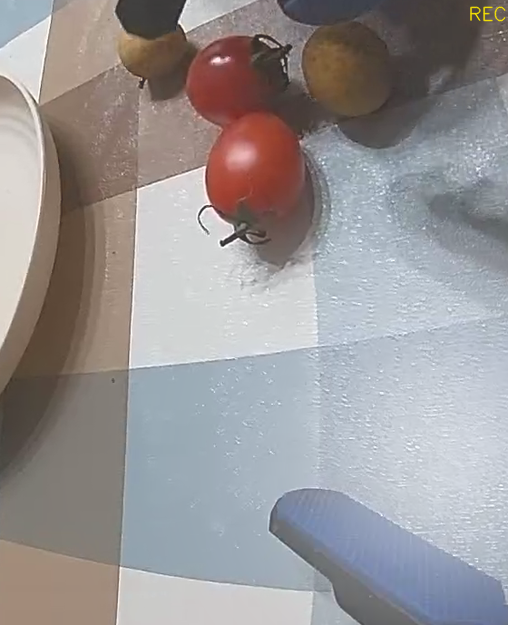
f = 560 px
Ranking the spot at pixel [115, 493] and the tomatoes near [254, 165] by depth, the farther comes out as the spot at pixel [115, 493].
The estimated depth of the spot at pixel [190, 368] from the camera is 210 mm.
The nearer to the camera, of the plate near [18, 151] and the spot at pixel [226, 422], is the spot at pixel [226, 422].
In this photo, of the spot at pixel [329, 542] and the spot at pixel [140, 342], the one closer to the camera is the spot at pixel [329, 542].
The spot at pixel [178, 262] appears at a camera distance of 225 mm.
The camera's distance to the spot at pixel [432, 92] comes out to 188 mm.
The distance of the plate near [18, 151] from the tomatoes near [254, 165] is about 175 mm.
